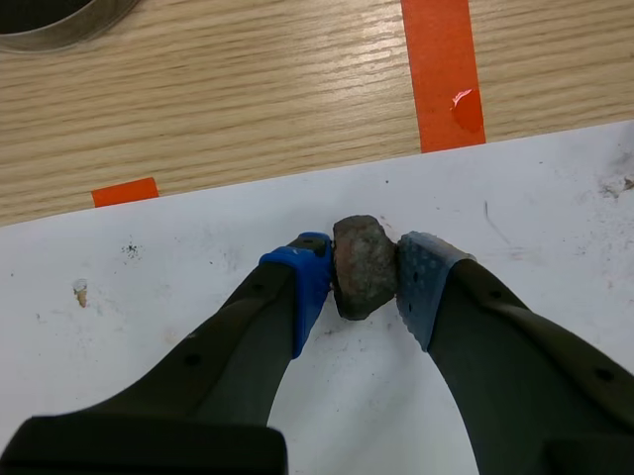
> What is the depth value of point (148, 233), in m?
0.118 meters.
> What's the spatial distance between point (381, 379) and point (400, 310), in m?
0.024 meters.
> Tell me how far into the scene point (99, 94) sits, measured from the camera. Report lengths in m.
0.114 meters.
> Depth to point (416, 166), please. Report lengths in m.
0.118 meters.
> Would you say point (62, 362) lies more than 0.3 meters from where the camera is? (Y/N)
N.
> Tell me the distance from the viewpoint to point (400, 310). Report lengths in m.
0.132 meters.
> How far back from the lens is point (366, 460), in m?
0.127 meters.
